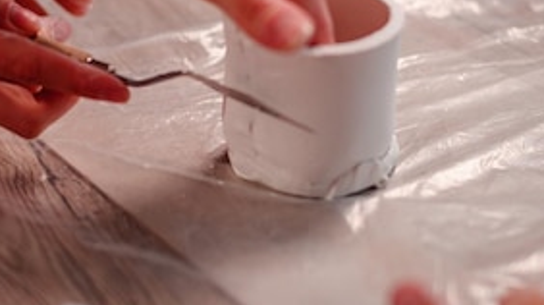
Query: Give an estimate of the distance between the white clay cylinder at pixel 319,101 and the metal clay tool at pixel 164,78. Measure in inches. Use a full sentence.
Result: The distance separating the white clay cylinder at pixel 319,101 and the metal clay tool at pixel 164,78 is roughly 3.2 in.
